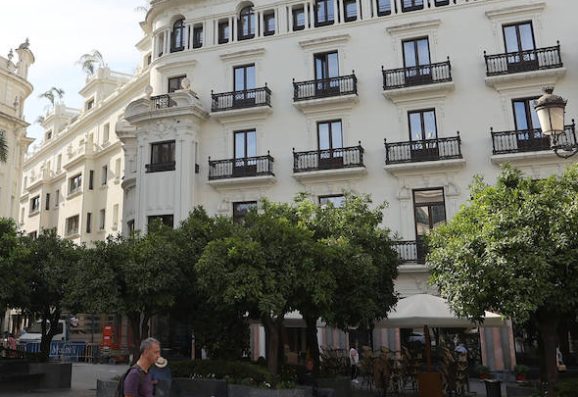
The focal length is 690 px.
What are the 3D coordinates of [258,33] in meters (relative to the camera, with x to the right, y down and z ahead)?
(-1.51, -8.03, 33.21)

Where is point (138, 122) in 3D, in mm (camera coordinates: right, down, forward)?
(-7254, -3654, 32493)

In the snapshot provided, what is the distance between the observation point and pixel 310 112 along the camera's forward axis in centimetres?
3135

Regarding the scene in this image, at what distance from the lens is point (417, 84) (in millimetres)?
29881

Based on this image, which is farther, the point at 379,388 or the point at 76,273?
the point at 379,388

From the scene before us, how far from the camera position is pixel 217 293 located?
17.0m

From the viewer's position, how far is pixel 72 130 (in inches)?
2257

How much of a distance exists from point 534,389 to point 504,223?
4516 millimetres

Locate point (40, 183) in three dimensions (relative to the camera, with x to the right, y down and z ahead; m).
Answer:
(-22.62, -1.21, 60.71)

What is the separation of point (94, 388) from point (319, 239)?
994 centimetres

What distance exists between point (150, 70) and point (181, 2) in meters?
4.37

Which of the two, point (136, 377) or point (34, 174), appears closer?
point (136, 377)

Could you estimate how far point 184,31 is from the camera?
1356 inches

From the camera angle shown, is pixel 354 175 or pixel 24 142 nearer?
pixel 354 175

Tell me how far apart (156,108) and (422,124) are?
39.6 ft

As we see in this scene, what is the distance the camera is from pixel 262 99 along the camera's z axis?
3172 cm

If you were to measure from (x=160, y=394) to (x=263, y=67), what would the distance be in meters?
19.9

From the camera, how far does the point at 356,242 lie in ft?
65.1

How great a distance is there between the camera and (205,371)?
17408 mm

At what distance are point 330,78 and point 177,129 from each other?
7.36 meters

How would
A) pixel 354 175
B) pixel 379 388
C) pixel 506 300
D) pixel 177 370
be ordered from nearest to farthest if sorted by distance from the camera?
pixel 506 300 < pixel 177 370 < pixel 379 388 < pixel 354 175

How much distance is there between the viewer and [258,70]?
107ft

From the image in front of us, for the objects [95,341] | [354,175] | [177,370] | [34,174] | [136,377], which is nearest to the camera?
[136,377]
